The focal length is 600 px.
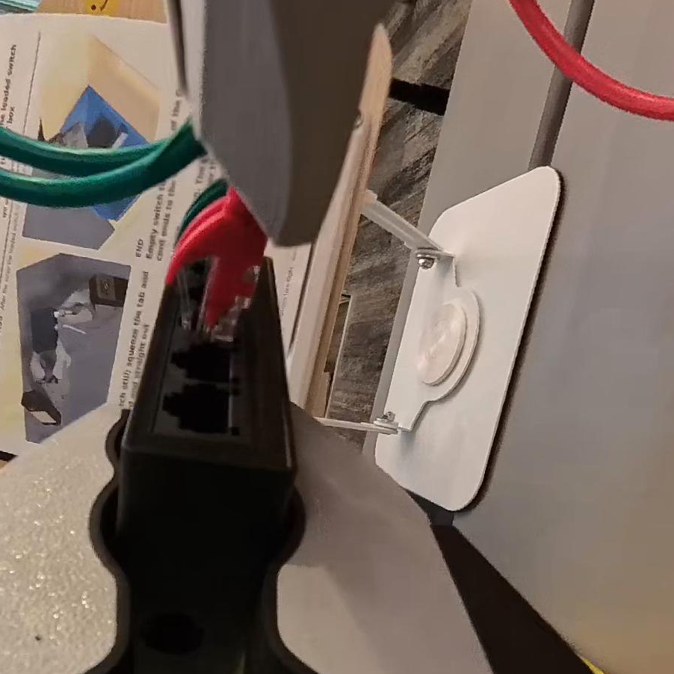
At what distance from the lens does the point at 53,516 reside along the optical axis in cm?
8.1

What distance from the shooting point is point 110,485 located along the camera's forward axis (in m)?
0.092

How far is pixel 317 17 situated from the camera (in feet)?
0.211

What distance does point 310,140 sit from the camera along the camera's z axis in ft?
0.246

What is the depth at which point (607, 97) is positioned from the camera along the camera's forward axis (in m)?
0.266

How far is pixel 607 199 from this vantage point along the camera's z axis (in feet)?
1.267

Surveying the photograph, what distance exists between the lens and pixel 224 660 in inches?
3.72

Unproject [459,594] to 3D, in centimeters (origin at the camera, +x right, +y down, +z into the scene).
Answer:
(1.6, 3.5, 8.2)

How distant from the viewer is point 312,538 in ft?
0.286

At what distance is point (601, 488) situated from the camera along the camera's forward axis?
12.66 inches
